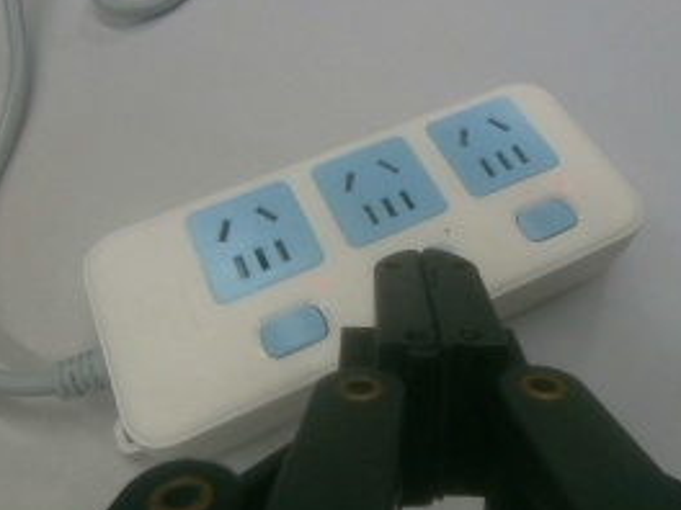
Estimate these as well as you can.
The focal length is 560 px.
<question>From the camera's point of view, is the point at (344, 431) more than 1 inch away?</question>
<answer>yes</answer>
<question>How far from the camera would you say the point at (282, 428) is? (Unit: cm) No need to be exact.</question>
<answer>17 centimetres</answer>
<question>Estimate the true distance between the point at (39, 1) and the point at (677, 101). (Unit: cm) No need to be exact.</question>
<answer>30 centimetres</answer>
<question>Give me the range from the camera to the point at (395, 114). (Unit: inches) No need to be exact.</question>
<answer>9 inches</answer>
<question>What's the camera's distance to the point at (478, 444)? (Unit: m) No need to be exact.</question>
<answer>0.08 metres</answer>
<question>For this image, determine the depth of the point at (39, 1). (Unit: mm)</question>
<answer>276 millimetres</answer>
